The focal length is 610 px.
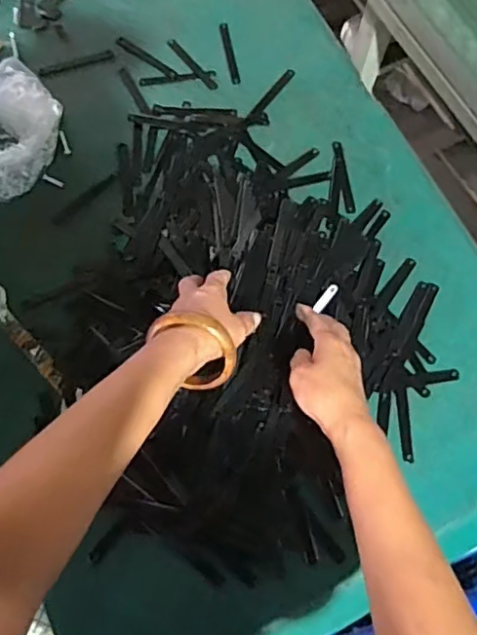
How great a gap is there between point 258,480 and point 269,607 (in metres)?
0.123

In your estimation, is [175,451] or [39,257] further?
[39,257]

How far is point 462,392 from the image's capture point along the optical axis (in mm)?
689

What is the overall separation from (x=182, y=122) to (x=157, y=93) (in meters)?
0.058

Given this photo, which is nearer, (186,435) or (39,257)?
(186,435)

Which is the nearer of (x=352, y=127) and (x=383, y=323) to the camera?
(x=383, y=323)

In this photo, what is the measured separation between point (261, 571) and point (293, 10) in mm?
713

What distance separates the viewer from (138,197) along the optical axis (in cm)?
74.9

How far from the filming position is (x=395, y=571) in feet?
1.401

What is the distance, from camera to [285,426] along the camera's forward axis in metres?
0.641

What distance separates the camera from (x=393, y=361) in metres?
0.687

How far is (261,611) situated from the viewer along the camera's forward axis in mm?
611

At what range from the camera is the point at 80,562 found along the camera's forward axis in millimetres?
612

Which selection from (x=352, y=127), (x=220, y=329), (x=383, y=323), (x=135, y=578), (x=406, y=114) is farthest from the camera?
(x=406, y=114)

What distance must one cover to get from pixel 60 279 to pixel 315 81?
42.4 centimetres

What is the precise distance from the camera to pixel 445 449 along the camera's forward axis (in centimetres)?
66.0

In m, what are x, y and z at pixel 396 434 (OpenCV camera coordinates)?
(0.173, 0.128, 0.667)

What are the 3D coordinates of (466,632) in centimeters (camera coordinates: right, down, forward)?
(14.9, 20.5, 39.9)

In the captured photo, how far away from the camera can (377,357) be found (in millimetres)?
685

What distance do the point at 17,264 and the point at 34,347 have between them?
0.372 ft

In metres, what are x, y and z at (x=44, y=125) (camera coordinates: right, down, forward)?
(-0.230, -0.229, 0.714)

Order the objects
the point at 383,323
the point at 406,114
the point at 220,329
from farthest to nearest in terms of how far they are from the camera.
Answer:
the point at 406,114 → the point at 383,323 → the point at 220,329

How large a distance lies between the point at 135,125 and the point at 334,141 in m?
0.260
